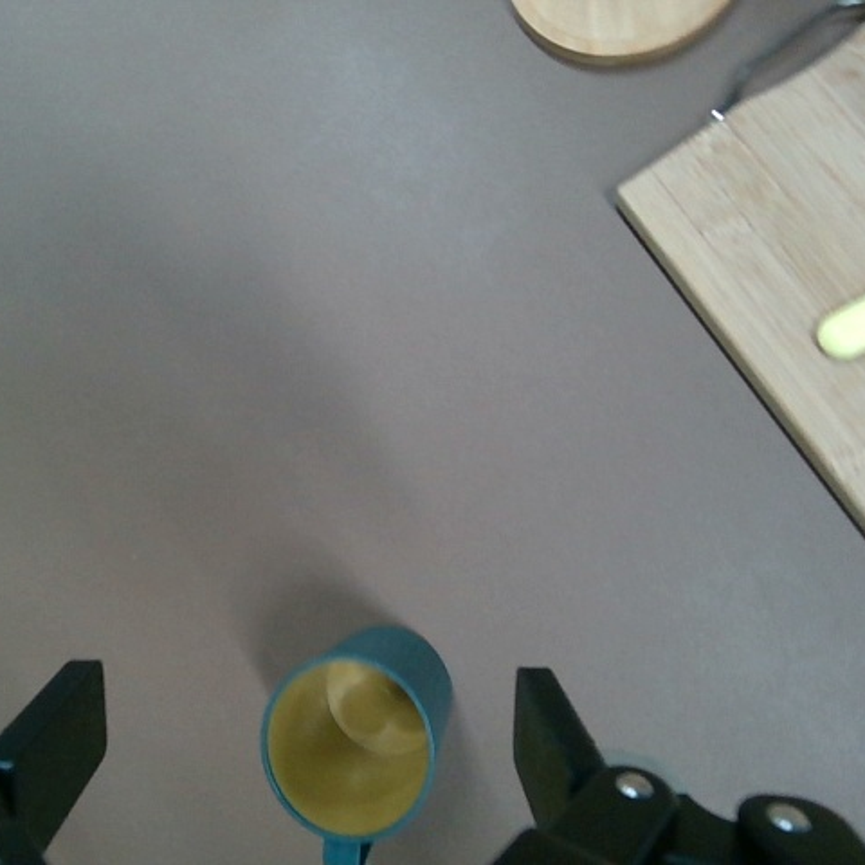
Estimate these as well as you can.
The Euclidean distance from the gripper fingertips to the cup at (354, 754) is 233 mm.
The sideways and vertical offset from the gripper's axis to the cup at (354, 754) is 9 mm right and 123 mm down.
